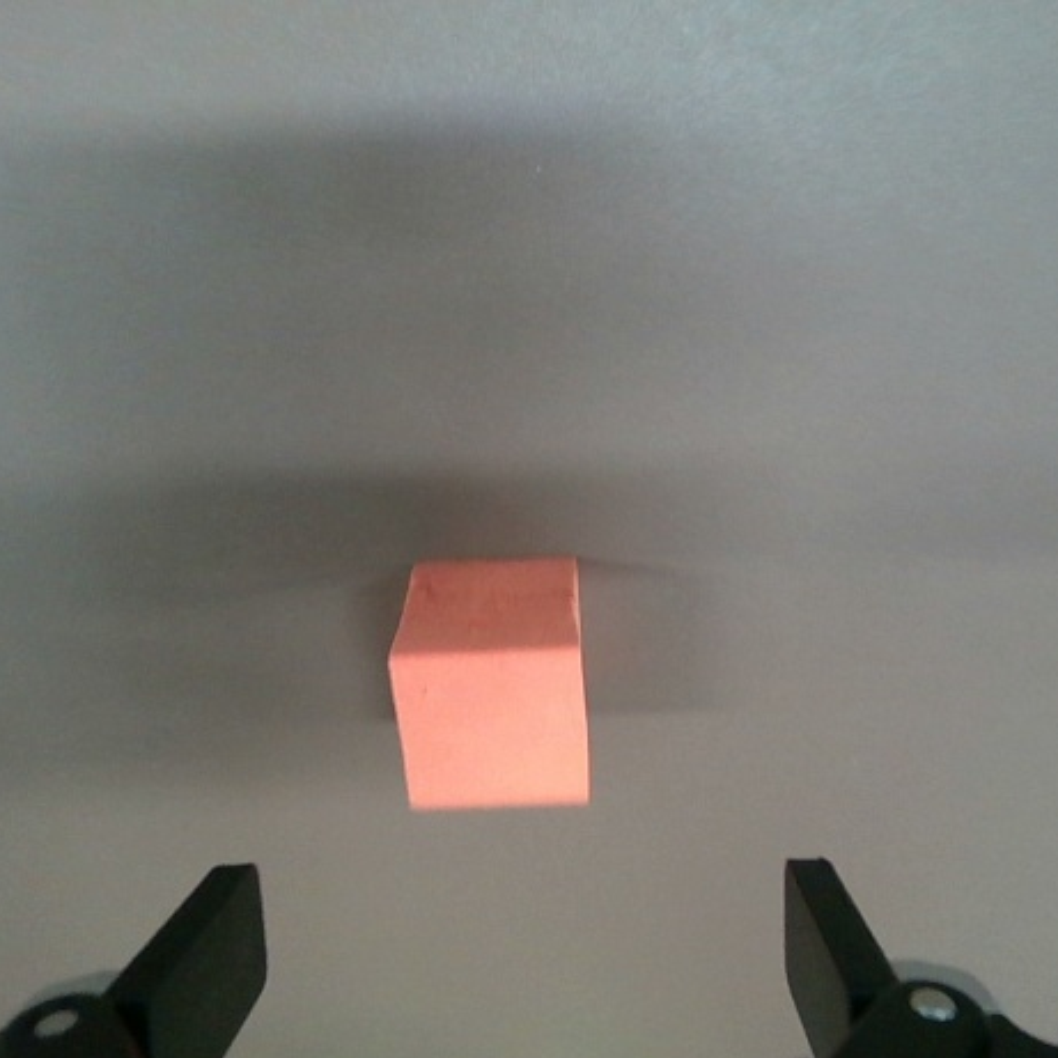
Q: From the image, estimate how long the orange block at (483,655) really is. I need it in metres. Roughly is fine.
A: Approx. 0.09 m
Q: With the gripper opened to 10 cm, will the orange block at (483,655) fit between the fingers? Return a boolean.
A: True
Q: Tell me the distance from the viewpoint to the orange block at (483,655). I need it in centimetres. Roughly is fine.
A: Approx. 28 cm
